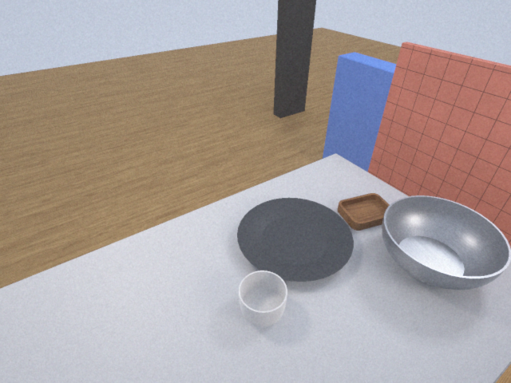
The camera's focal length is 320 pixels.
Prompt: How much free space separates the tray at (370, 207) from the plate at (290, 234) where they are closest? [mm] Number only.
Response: 15

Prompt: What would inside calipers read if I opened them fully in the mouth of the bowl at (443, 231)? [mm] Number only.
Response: 192

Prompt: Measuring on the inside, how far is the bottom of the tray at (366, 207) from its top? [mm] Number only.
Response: 15

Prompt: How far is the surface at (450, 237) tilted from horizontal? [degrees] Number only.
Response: 40

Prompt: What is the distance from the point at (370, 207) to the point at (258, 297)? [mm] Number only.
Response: 337

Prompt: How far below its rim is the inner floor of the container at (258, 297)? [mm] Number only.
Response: 38

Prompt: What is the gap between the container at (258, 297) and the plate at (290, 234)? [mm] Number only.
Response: 11

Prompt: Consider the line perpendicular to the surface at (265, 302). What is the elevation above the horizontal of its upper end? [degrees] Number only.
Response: 90

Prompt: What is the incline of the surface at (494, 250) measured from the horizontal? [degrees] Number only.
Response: 73

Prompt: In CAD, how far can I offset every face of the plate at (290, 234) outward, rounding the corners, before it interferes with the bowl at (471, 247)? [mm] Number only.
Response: 53

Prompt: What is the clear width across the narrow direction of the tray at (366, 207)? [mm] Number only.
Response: 68

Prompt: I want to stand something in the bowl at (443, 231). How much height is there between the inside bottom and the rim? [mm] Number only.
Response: 70

